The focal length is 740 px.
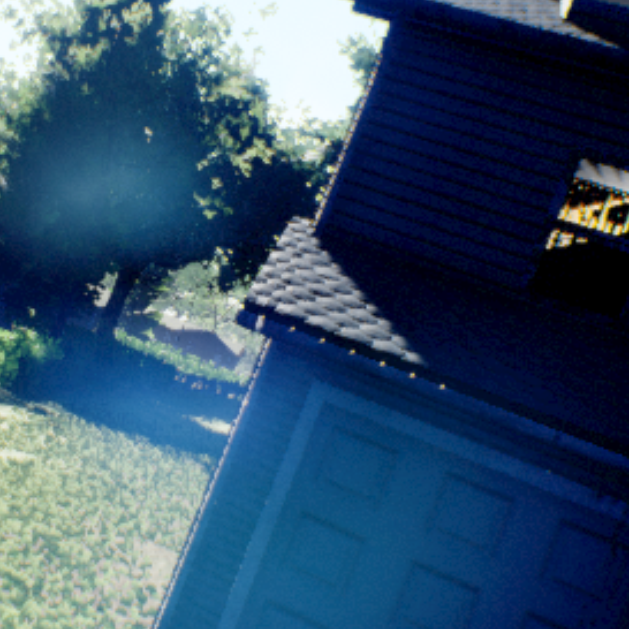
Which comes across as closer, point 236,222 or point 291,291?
point 291,291

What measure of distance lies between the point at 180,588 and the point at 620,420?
420 centimetres

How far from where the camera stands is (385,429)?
766 centimetres

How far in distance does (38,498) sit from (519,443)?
6640 mm

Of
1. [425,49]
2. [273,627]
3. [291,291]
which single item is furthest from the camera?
[425,49]

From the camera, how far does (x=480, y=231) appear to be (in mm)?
7802

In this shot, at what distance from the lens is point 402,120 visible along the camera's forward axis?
25.9ft

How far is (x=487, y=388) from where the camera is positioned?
6431 mm

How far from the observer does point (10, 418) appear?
678 inches

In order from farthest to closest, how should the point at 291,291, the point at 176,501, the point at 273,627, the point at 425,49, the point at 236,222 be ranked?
the point at 236,222
the point at 176,501
the point at 425,49
the point at 273,627
the point at 291,291

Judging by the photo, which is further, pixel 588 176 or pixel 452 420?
pixel 588 176

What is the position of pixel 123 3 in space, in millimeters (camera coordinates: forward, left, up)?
(35115, 9554, 15558)

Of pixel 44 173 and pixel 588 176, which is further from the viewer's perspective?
pixel 44 173

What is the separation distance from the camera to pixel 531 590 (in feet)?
24.8

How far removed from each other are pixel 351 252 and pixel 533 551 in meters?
3.25

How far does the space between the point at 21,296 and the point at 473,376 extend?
35.6 meters

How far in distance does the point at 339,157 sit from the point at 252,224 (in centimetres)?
5587

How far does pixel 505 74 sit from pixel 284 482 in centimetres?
466

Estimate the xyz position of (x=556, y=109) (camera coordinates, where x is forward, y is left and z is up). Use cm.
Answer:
(793, -227, 204)

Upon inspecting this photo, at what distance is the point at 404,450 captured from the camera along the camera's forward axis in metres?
7.64

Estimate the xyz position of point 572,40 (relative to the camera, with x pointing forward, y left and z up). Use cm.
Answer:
(754, -231, 258)

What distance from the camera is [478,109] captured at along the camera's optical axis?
7.92 metres

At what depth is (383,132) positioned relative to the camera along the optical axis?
7.89 m
